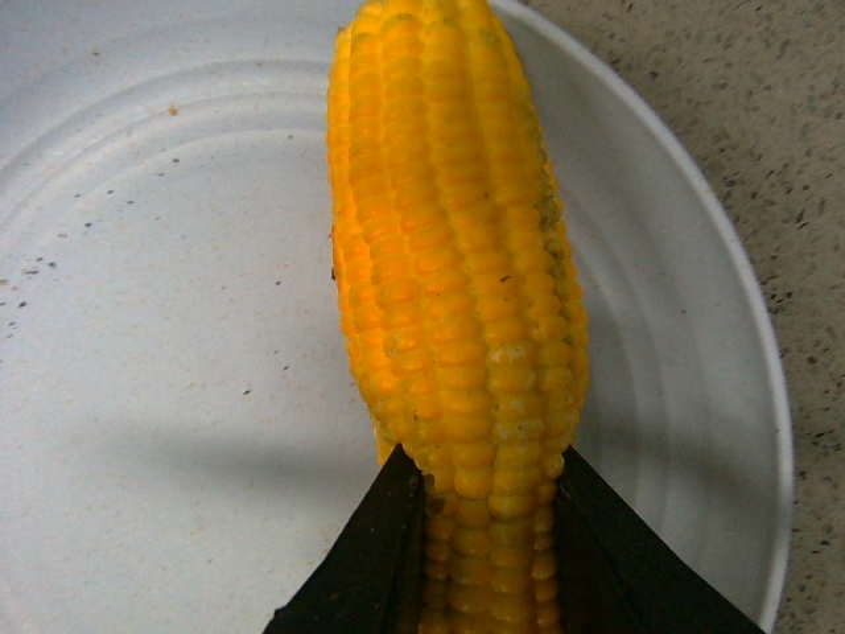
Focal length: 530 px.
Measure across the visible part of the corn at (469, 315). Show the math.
True size ≈ 4.1 cm
Edges: (342, 329), (580, 303)
Size in pixels = √((580 − 342)² + (329 − 303)²) = 239 px
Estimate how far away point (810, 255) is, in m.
0.133
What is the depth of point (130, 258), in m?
0.130
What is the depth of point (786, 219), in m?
0.133
